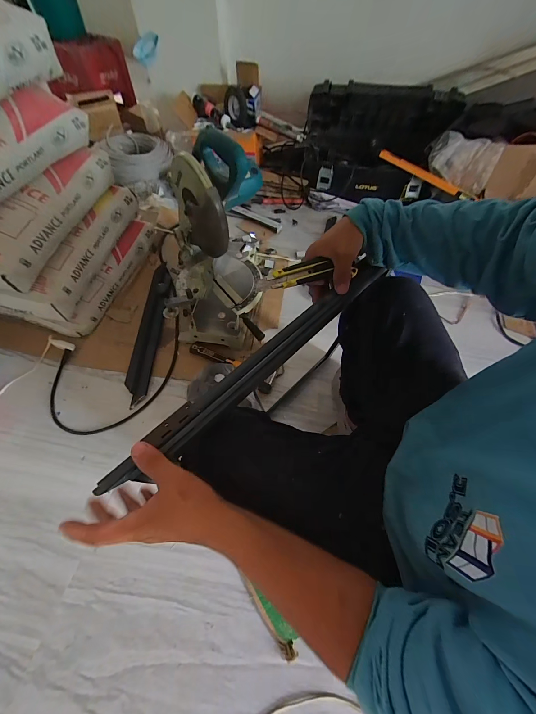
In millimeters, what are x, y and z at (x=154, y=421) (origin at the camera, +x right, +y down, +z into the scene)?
(-338, 191, 847)

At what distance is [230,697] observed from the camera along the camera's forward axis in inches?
22.01

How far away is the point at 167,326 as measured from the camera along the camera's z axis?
3.374ft

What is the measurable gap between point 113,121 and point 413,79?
1.55 meters

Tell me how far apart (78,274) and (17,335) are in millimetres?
499

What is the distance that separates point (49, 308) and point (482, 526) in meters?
1.06

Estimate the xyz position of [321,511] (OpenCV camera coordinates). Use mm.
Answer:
(65, 187, 346)

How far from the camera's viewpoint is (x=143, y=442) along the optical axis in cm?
30.1

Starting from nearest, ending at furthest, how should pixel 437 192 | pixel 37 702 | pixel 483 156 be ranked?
pixel 37 702, pixel 483 156, pixel 437 192

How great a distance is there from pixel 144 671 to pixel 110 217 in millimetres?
1226

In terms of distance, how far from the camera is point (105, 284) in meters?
1.01

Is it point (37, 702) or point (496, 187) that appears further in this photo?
point (496, 187)

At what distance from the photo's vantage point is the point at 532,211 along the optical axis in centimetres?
33.1

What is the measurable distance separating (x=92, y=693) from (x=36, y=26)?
150.1 cm

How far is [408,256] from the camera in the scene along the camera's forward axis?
1.413 feet

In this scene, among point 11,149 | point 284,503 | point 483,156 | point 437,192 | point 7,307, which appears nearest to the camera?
point 284,503

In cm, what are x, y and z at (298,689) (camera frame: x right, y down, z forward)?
(6.0, 65.5, 56.1)

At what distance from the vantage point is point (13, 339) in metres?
1.12

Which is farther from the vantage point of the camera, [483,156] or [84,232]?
[483,156]

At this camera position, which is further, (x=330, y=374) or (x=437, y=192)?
(x=437, y=192)

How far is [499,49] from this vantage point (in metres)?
1.23

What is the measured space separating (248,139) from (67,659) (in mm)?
1864

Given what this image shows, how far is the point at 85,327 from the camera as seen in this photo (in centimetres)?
97.8
